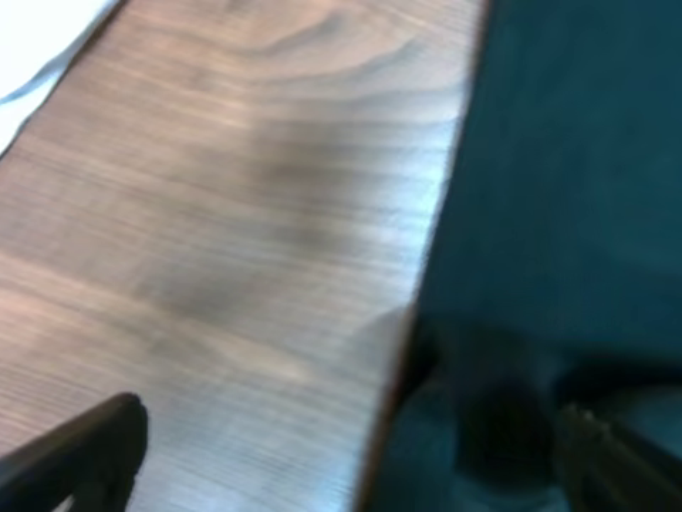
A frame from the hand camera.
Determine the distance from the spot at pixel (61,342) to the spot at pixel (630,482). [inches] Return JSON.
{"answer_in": 7.2}
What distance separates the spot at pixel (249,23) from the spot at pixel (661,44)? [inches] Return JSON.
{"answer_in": 5.9}
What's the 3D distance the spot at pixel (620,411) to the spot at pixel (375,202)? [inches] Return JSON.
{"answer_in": 4.7}
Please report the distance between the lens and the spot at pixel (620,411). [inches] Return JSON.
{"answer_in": 6.6}
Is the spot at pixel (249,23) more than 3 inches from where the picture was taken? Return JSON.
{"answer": true}
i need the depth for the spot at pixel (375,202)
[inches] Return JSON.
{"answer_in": 6.7}
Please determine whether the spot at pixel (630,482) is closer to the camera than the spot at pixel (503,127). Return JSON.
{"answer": true}
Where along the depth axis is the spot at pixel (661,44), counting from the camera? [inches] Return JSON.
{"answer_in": 6.4}
